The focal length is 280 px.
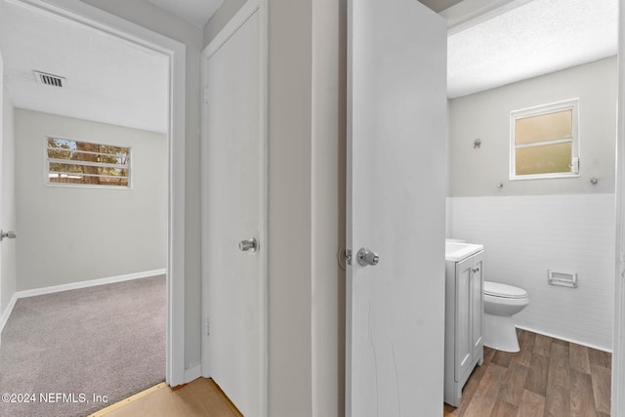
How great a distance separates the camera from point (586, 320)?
2.28 metres

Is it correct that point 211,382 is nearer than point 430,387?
No

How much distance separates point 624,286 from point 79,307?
4.28 m

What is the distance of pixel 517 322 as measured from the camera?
8.66 feet

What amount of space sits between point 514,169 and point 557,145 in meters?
0.37

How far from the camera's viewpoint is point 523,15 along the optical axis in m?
1.79

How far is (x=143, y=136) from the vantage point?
4.37 meters

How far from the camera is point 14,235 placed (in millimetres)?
1381

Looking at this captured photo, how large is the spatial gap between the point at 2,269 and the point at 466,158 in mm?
4756

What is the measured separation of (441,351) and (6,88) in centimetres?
434

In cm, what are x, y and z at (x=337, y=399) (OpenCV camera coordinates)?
(9, 70, 100)

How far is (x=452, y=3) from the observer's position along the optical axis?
1.24 m

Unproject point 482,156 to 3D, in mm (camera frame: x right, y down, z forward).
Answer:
(1801, -547, 2906)

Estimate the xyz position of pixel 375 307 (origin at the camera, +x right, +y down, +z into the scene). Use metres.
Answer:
(0.23, 0.36, 0.99)

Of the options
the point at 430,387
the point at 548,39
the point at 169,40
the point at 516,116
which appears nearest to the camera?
the point at 430,387

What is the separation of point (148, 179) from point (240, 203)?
3.85m

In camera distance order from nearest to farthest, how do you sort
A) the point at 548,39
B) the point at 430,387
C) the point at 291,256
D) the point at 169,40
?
the point at 291,256
the point at 430,387
the point at 169,40
the point at 548,39

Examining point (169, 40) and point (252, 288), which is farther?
point (169, 40)

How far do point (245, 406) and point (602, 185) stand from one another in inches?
120

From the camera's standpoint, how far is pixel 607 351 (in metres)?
2.16

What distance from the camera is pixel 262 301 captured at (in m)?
1.19

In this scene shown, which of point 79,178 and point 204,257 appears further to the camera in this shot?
point 79,178

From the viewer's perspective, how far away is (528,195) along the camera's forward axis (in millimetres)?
2609
